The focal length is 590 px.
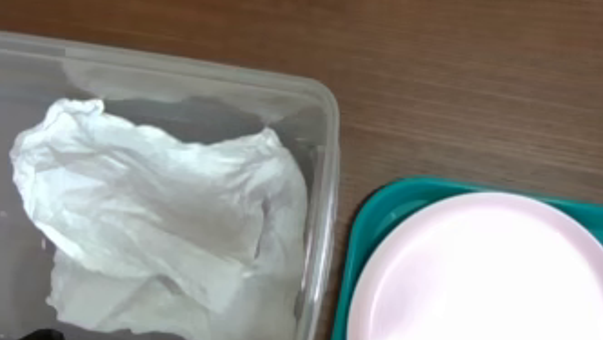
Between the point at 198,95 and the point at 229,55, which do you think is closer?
the point at 198,95

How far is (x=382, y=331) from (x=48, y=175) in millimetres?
230

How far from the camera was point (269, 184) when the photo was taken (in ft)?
1.266

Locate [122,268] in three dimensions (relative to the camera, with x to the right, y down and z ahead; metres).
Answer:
(-0.109, 0.060, 0.375)

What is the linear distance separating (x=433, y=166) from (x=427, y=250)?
0.059 m

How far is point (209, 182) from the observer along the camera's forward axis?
393 millimetres

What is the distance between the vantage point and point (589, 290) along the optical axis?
0.379 meters

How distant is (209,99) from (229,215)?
0.080m

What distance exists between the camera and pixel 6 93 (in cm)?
42.4

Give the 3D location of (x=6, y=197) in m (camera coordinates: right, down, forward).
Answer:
(-0.200, 0.018, 0.421)

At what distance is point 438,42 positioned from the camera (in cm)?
42.5

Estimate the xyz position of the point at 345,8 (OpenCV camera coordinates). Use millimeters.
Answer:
(34, -120, 434)

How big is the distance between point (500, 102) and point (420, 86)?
2.33 inches

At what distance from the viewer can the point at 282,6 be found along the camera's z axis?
438mm

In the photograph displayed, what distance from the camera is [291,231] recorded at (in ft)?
1.278

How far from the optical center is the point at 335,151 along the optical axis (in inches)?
12.30

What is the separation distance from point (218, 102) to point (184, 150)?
0.129 feet

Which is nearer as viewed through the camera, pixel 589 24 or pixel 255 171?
pixel 255 171

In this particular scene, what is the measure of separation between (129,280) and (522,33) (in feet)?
1.060

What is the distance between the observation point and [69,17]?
0.448m

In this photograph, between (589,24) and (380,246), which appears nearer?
(380,246)
